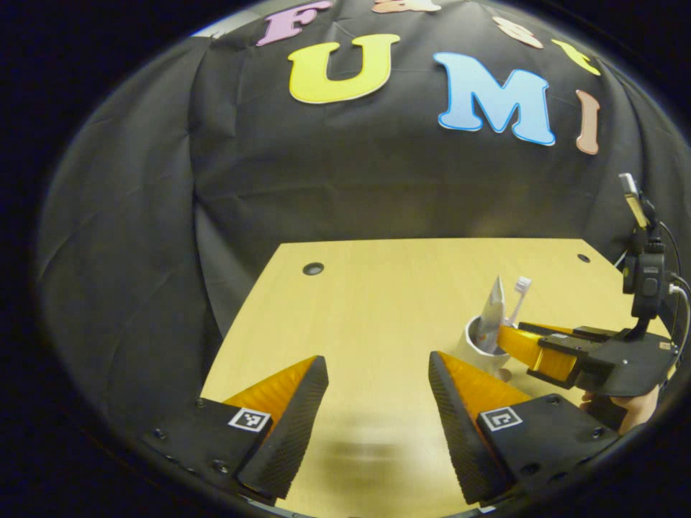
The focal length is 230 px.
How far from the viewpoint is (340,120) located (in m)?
0.558

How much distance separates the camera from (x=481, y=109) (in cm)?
44.9

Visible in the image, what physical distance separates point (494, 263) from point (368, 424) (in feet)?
1.971

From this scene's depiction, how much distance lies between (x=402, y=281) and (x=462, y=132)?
53.7 centimetres

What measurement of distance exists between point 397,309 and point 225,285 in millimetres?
793

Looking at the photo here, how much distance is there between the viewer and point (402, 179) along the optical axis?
64.8cm

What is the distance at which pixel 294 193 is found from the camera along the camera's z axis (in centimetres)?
72.6

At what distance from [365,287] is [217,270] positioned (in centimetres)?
69.3

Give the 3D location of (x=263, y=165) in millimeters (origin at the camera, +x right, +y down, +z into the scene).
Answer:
(-287, -350, 674)

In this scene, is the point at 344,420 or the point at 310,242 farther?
the point at 310,242

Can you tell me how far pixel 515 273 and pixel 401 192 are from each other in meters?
0.455

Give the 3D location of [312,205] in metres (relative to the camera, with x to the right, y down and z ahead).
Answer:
(-0.116, -0.204, 0.747)

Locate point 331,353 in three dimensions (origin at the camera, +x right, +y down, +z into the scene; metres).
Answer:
(-0.032, 0.202, 0.398)

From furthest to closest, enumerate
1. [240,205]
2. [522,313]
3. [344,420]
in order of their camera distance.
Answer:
[240,205], [522,313], [344,420]

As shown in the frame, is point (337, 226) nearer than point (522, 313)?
No

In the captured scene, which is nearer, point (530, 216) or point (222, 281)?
point (530, 216)

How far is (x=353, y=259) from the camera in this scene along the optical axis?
2.264 feet

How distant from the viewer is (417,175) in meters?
0.631

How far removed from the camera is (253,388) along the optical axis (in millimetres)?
101

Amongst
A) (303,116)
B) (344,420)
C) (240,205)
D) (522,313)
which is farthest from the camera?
(240,205)

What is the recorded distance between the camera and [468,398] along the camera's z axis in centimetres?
7.8

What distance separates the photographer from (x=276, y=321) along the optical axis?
49.2 cm

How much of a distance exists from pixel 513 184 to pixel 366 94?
578 millimetres
